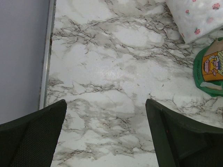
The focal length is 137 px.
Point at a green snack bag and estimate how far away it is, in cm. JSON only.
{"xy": [200, 74], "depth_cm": 27.0}
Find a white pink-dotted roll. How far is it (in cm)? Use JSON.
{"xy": [195, 18], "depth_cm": 22.9}
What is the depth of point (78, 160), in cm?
32.4
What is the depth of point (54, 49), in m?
0.33
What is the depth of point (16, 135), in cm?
7.1
